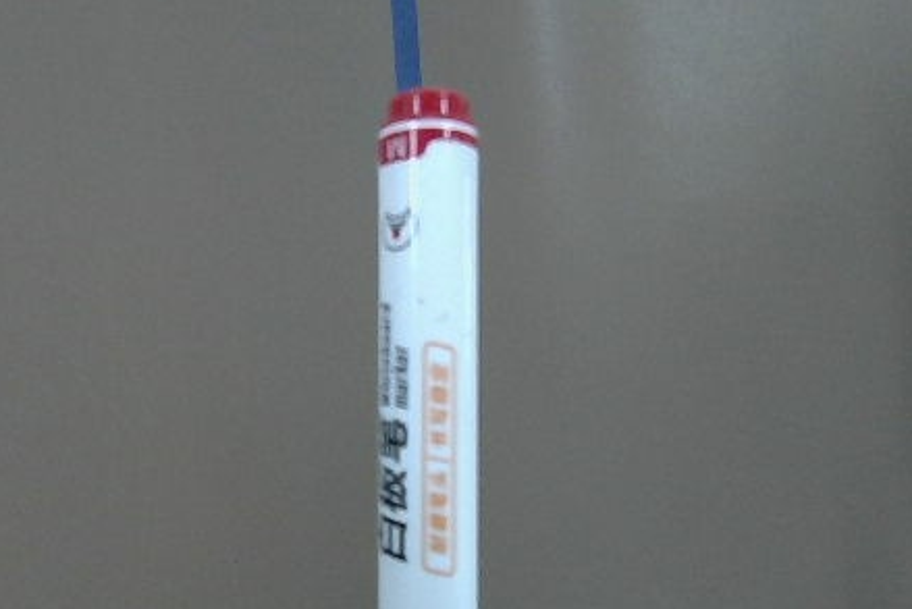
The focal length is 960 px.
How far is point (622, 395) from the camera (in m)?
0.387
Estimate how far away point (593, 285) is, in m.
0.387
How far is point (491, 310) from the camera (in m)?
0.382
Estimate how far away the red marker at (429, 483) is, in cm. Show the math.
Real size ≈ 1.4 cm
Edges: (379, 483), (476, 483)
Apparent size = 476 - 379 = 97 px
Distance from the camera = focal length * real size / apparent size = 960 * 1.4 / 97 = 13.9 cm
